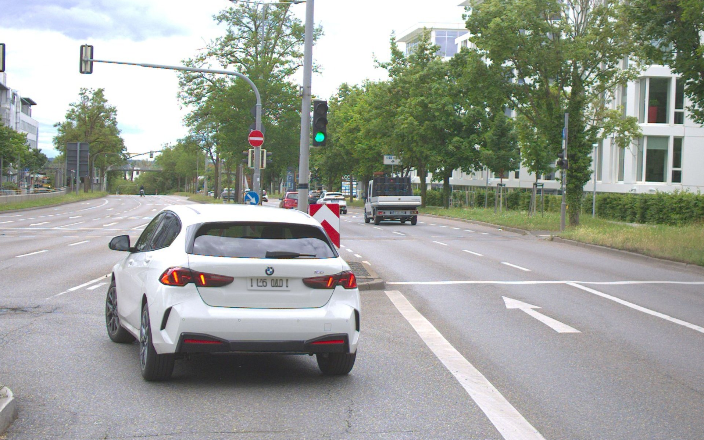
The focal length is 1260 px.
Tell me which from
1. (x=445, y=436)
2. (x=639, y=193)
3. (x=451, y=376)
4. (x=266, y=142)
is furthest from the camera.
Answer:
(x=639, y=193)

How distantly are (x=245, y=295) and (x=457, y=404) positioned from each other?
182 cm

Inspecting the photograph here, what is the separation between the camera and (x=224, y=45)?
63.5 metres

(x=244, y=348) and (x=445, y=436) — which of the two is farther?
(x=244, y=348)

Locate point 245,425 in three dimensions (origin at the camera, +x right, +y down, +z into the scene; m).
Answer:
(-0.76, 1.45, 8.99)

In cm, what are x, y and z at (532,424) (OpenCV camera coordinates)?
(127, 142, 885)

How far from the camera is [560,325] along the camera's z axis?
50.6 ft

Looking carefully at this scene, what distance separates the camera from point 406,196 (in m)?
58.4

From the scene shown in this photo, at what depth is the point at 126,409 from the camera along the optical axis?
9.48 meters

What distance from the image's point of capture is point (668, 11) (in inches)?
1181

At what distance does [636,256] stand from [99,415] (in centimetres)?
2329

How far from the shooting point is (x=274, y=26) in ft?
215

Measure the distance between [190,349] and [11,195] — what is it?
7048 centimetres

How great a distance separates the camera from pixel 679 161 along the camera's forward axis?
7549 cm

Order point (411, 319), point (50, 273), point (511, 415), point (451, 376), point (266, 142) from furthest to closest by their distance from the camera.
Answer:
point (266, 142)
point (50, 273)
point (411, 319)
point (451, 376)
point (511, 415)

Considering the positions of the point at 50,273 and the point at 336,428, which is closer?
the point at 336,428

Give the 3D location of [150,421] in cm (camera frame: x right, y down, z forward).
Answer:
(-145, 144, 911)

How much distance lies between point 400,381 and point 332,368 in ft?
2.93

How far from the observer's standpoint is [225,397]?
9962 mm

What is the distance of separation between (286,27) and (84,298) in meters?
45.2

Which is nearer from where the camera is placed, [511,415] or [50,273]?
[511,415]

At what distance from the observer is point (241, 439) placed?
8248 millimetres

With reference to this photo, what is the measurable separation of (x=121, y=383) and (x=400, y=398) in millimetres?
2469
